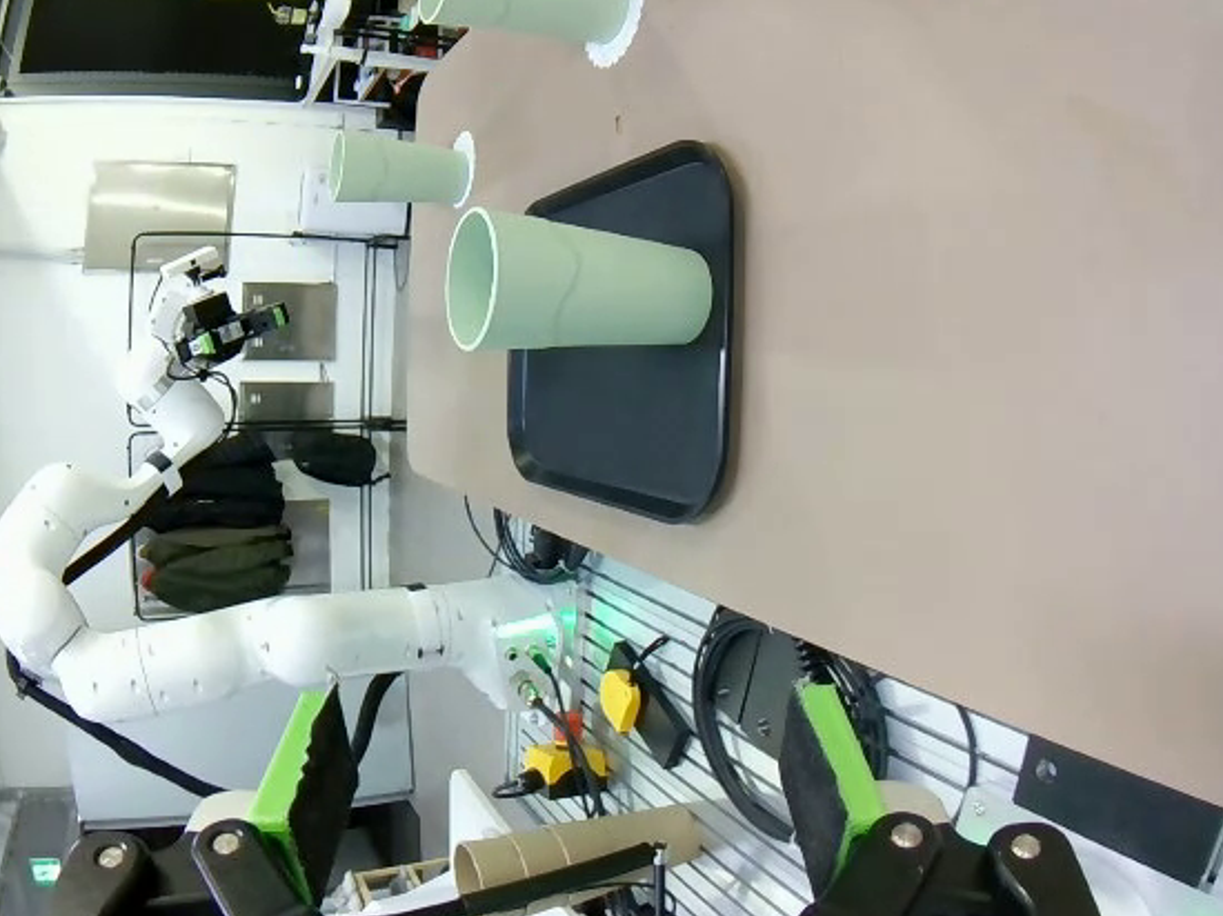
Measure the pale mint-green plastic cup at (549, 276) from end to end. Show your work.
Physical size ~ 17.0 cm
Endpoints: (447, 279), (707, 272)
Apparent size = sqrt((707 - 447)**2 + (279 - 272)**2) = 260 px
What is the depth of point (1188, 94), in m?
0.216
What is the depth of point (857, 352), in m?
0.405
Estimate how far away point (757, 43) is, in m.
0.453
